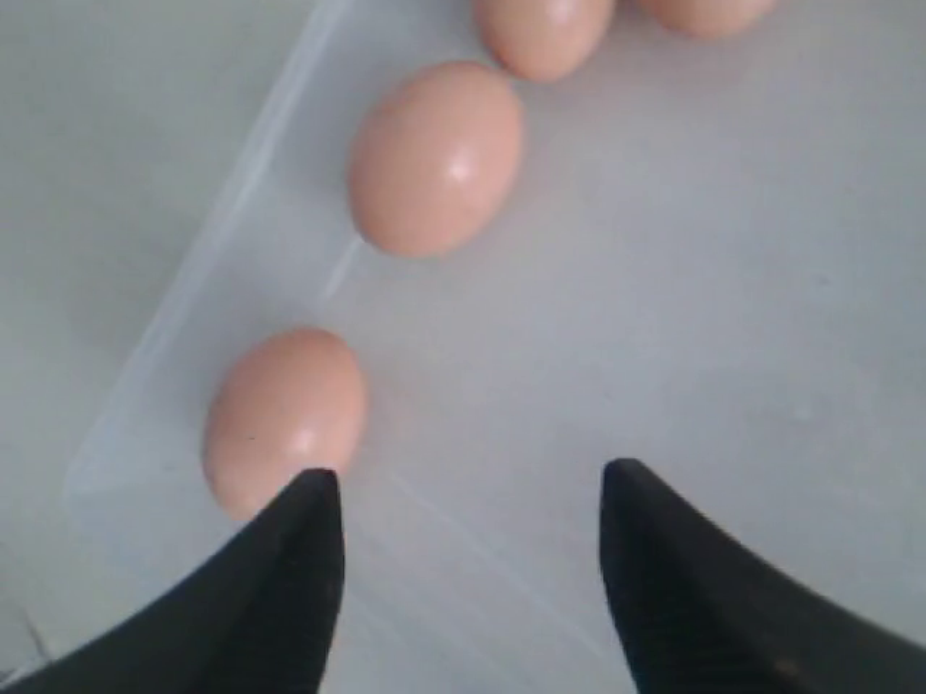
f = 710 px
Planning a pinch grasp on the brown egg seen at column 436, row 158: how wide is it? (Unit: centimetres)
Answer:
around 4.7 centimeters
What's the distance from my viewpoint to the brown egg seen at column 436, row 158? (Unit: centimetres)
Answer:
around 18.4 centimeters
